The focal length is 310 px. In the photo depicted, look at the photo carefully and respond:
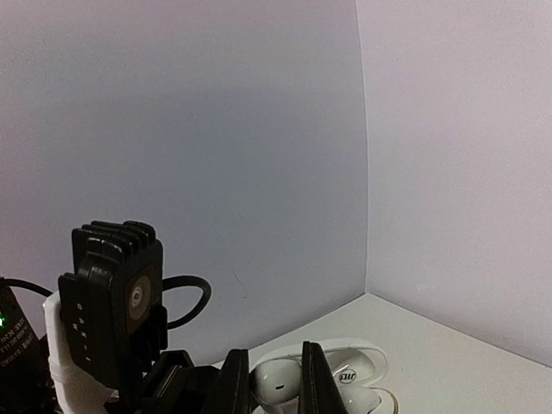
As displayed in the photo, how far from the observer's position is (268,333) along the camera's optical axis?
0.616 m

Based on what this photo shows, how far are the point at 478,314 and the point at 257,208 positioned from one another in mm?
499

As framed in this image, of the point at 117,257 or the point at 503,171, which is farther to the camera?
the point at 503,171

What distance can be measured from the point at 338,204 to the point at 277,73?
30.4 cm

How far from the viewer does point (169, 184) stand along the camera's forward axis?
0.456 metres

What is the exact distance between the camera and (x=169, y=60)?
421 millimetres

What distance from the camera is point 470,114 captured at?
476 millimetres

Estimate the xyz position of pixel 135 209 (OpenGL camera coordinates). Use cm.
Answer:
(-20.9, -0.4, -43.2)

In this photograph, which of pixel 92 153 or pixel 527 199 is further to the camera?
pixel 527 199

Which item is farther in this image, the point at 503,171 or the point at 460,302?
the point at 460,302

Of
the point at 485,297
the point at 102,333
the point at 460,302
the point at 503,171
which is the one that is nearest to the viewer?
the point at 102,333

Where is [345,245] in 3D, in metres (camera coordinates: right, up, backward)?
(0.162, -0.088, -0.706)

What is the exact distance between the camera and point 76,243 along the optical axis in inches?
3.08

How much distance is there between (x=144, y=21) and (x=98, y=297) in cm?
46.3

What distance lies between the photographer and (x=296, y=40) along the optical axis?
0.544 metres

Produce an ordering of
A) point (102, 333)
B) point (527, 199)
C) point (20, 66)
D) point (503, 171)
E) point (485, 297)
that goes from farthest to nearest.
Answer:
point (485, 297)
point (503, 171)
point (527, 199)
point (20, 66)
point (102, 333)

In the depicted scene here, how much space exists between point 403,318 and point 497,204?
1.044 feet

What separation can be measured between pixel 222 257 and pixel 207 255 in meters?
0.030

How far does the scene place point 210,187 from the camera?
0.498 metres

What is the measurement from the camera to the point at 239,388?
0.070 metres

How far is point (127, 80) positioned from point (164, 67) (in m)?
0.061

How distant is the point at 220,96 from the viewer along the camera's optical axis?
0.480 m

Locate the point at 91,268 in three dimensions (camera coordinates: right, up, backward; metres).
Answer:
(-0.049, -0.016, -0.072)
